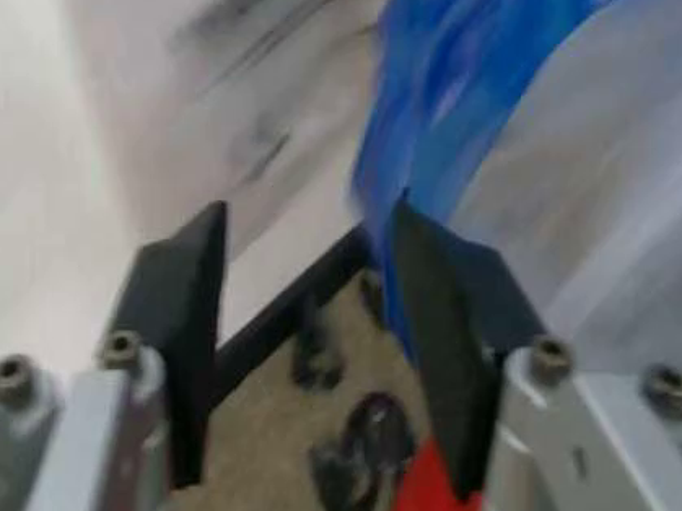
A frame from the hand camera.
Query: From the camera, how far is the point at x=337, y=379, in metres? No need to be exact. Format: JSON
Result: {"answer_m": 0.53}
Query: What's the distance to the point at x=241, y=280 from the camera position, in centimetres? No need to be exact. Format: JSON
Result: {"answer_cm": 46}
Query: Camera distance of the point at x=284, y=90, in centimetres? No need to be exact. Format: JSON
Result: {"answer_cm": 33}
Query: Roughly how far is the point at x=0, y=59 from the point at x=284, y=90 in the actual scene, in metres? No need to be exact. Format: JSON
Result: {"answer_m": 0.16}
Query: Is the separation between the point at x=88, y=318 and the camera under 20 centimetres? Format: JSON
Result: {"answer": false}
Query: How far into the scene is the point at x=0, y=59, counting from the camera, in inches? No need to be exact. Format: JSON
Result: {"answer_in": 10}
